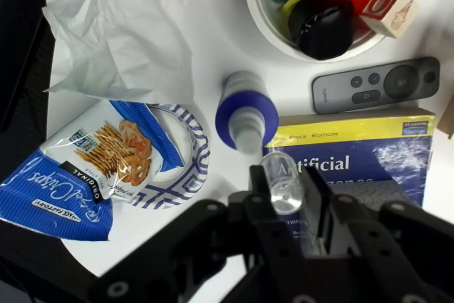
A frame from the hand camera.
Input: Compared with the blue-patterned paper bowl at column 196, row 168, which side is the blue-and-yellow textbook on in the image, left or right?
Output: Right.
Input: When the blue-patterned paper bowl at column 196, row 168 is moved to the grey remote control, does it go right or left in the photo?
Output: Right.
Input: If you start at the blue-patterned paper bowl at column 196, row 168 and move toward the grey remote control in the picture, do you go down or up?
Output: Up.
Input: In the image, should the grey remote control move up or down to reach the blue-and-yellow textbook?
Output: Down.
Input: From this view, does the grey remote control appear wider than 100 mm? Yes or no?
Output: No.
